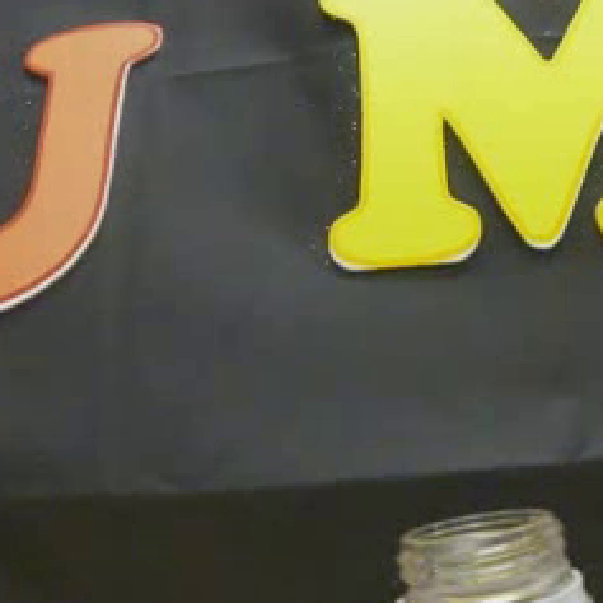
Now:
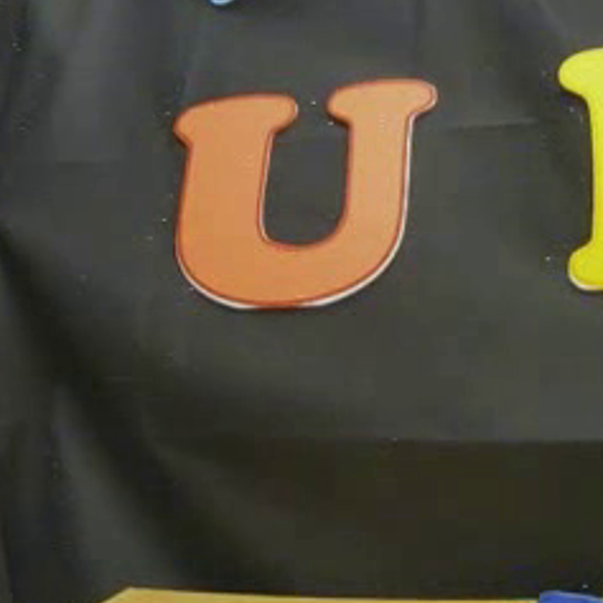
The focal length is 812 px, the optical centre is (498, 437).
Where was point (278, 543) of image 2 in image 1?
out of view
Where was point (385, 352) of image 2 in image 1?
[86, 371]
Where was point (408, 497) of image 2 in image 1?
[125, 575]
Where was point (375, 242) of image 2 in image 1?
[68, 224]
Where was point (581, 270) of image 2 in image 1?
[347, 245]
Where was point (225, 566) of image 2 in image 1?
out of view
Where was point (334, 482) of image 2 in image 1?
[26, 558]
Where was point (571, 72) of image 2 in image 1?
out of view
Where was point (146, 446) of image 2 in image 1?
out of view
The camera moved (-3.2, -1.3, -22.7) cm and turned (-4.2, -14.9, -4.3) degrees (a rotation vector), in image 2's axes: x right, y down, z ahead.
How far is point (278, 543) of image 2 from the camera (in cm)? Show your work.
Match in image 1: out of view, so can't triangulate
Depth by eye ≈ 80.8 cm
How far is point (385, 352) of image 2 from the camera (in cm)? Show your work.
Match in image 1: (86, 371)
Lens distortion: too large to triangulate
Depth by eye ≈ 78.2 cm
